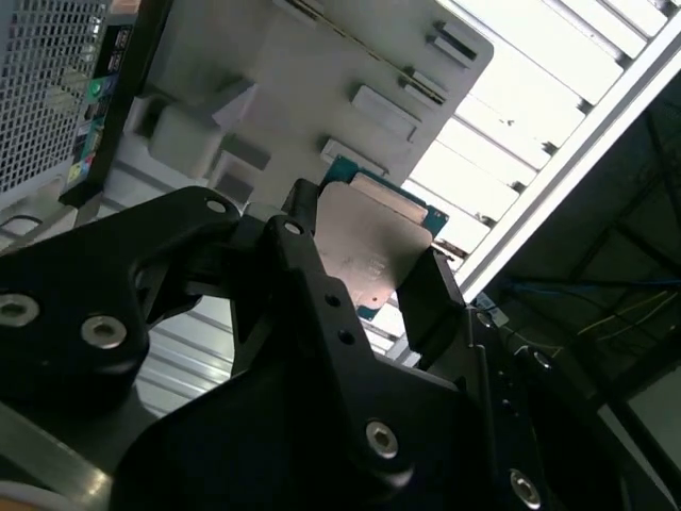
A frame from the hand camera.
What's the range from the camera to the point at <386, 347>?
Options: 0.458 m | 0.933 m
0.458 m
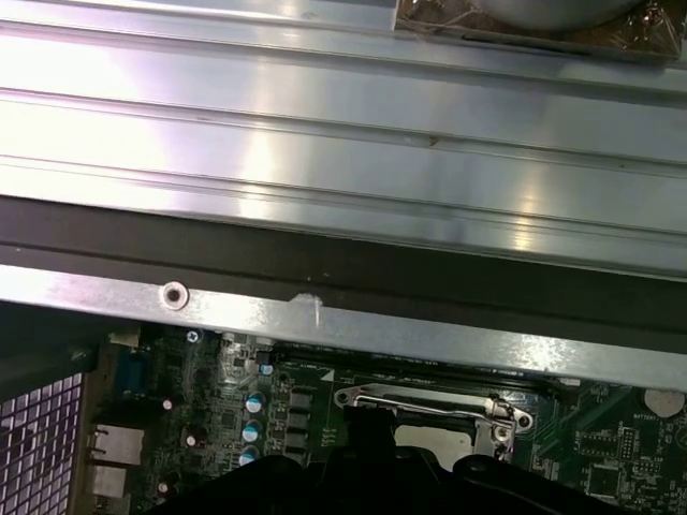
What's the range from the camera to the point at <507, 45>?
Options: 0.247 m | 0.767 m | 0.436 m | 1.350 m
0.247 m
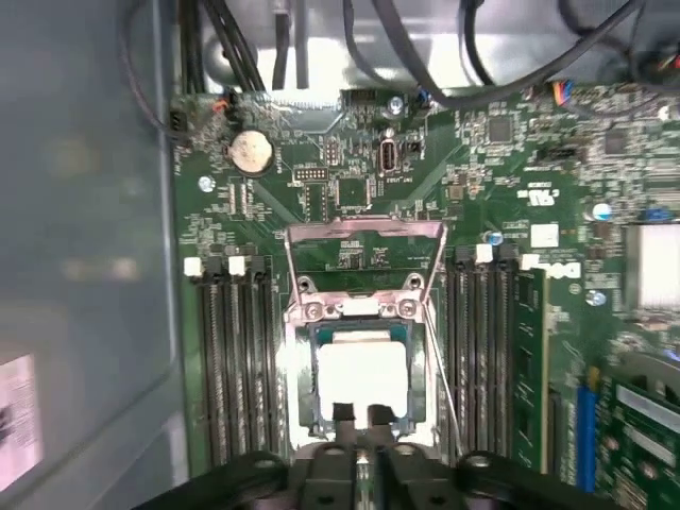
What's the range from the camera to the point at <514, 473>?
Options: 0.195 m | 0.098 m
0.098 m
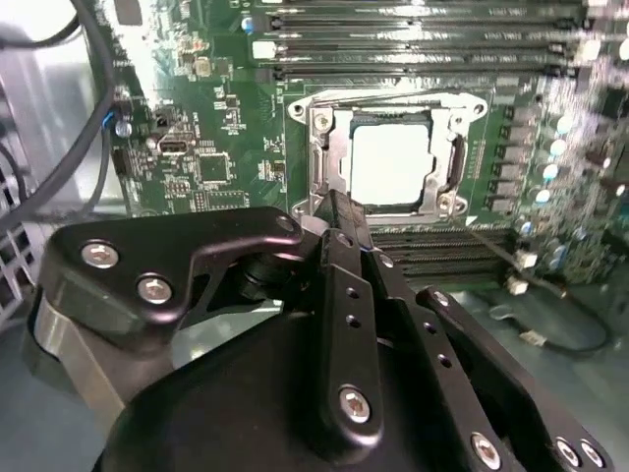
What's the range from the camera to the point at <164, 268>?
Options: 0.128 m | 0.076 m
0.076 m
